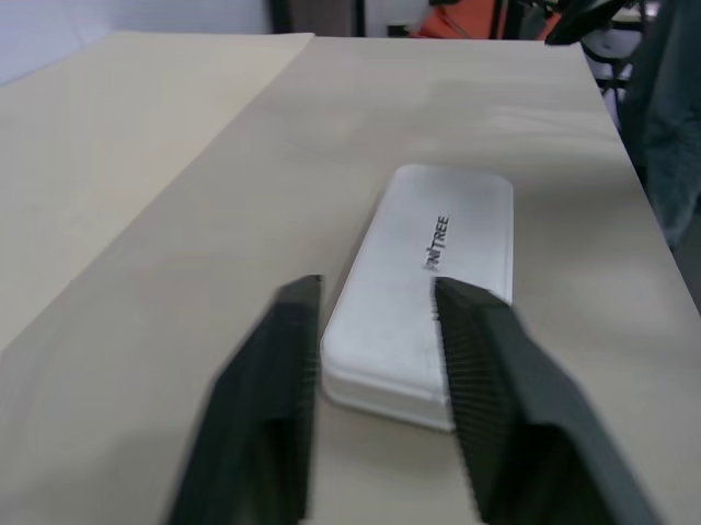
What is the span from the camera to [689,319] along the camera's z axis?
206mm

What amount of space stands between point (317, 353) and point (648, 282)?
0.223 meters

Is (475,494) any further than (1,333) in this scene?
No

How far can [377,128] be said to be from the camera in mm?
378

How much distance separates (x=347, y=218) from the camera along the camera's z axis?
277 mm

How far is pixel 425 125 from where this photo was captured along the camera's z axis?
37.8 cm

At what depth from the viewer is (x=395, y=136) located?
1.195 feet

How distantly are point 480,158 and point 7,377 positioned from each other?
12.72 inches

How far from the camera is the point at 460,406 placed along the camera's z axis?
77 mm

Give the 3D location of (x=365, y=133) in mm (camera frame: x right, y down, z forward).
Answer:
(13, -113, 370)

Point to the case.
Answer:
(437,273)

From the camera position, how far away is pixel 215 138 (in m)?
0.379

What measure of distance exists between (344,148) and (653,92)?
834 millimetres

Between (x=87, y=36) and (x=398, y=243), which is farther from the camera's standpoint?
(x=87, y=36)

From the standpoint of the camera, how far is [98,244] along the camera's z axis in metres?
0.277

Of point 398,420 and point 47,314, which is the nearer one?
point 398,420

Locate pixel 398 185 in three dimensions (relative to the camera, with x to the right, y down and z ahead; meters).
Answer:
(0.029, -0.048, 0.259)

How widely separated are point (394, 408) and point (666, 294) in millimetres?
161
